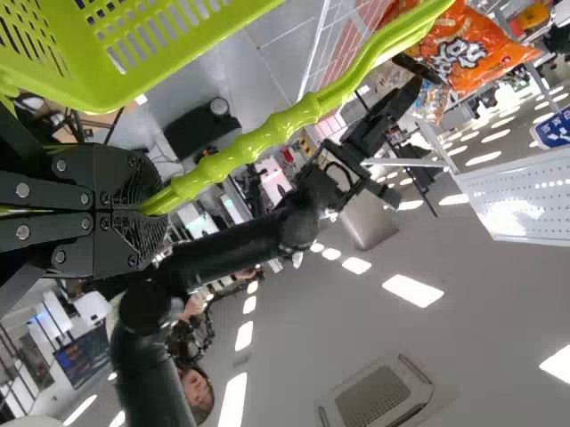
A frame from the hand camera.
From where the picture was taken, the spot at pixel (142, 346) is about 19.4 inches away.
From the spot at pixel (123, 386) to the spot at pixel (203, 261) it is 8.1 inches.
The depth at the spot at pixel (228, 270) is 22.0 inches.
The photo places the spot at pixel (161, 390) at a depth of 19.5 inches.
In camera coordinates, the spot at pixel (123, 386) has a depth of 19.4 inches.
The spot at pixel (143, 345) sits 19.5 inches from the camera.
